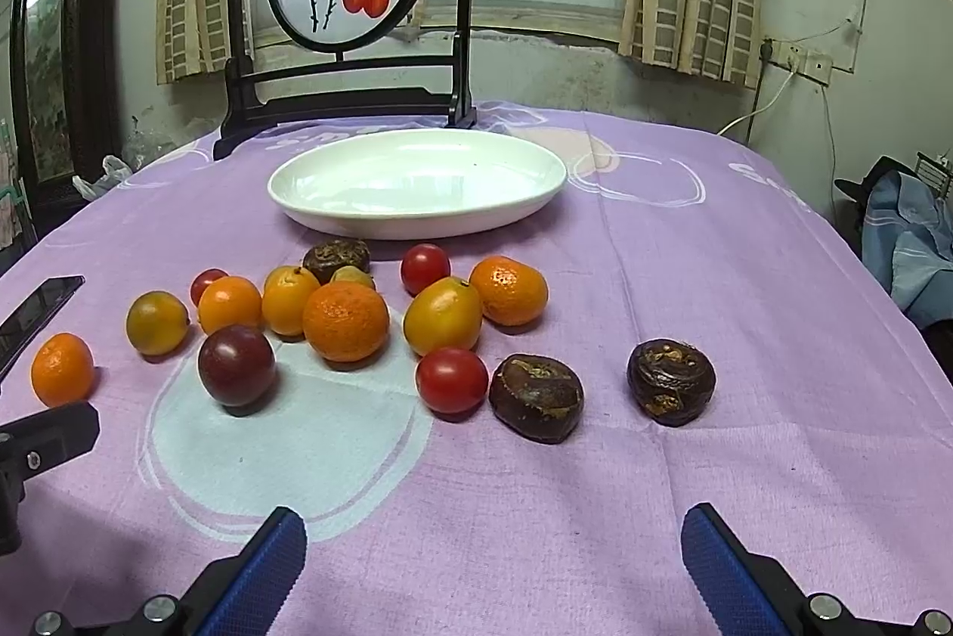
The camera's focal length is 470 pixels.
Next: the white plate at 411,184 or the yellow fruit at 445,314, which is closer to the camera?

The yellow fruit is closer.

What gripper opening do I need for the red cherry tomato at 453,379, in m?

Somewhere near 0.031 metres.

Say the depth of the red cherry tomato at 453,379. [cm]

Maybe 19.4 centimetres.

